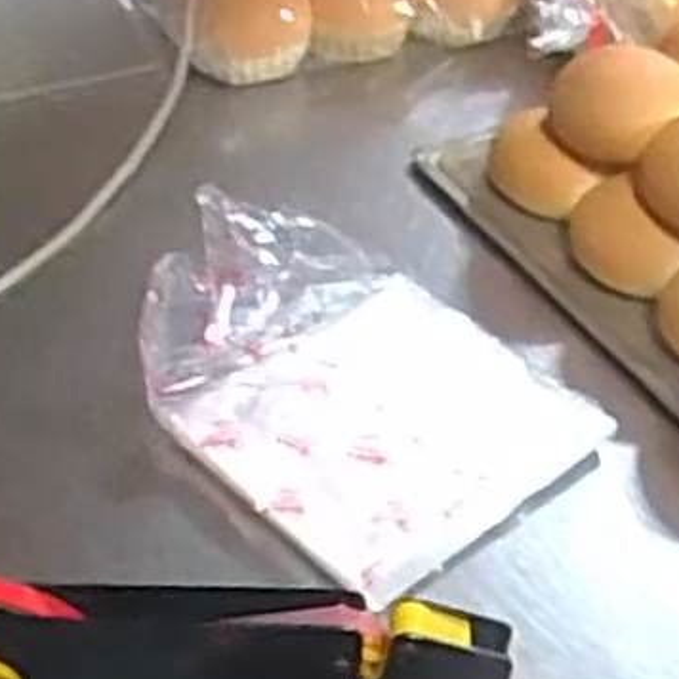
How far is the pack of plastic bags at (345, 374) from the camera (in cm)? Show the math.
Endpoints: (198, 191), (589, 471)
Physical size ~ 25.2 cm
Apparent size = sqrt((589 - 198)**2 + (471 - 191)**2) = 481 px
Focal length ~ 1380 px
Distance from the camera = focal length * physical size / apparent size = 1380 * 25.2 / 481 = 72.3 cm
